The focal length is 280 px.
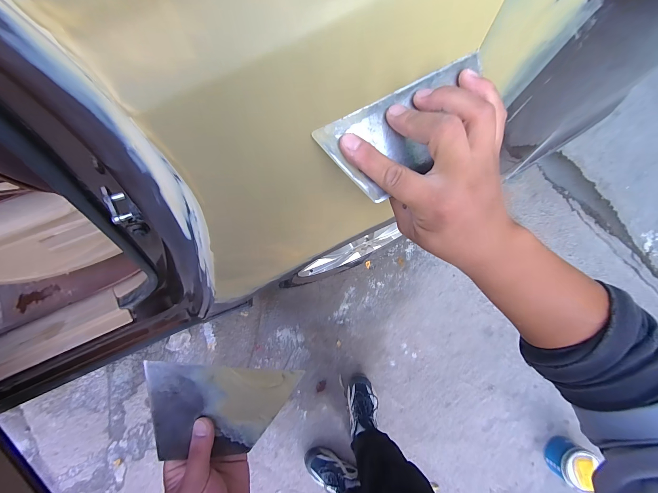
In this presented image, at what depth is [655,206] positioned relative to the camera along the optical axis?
1.223 meters

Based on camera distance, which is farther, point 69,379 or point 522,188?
point 522,188

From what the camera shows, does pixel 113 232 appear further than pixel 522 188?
No

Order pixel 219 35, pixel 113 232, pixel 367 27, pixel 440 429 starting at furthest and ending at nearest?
pixel 440 429
pixel 113 232
pixel 367 27
pixel 219 35

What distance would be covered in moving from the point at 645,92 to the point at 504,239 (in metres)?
1.813

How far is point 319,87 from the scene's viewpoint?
189 millimetres

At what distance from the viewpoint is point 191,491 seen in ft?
0.916

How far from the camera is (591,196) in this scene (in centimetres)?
125.9

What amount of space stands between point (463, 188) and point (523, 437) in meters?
1.331

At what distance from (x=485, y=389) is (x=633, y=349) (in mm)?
1079

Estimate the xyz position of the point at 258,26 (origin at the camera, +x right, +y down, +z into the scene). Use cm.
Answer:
(-3.7, -11.6, 14.9)

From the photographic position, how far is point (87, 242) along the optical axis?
0.656 meters

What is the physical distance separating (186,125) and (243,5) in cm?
6.9

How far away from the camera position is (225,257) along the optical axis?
362 mm

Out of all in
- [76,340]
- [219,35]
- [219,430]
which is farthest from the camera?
[76,340]

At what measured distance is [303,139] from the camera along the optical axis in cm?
21.6

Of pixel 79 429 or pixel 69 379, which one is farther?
pixel 79 429

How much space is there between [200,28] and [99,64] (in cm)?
5.0

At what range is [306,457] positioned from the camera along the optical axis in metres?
1.058

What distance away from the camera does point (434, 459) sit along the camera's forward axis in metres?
1.055

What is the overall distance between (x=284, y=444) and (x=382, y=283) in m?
0.732

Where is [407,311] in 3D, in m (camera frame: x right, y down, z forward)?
(0.326, 0.271, 1.180)

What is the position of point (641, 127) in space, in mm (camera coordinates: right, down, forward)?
(1415, -539, 1282)
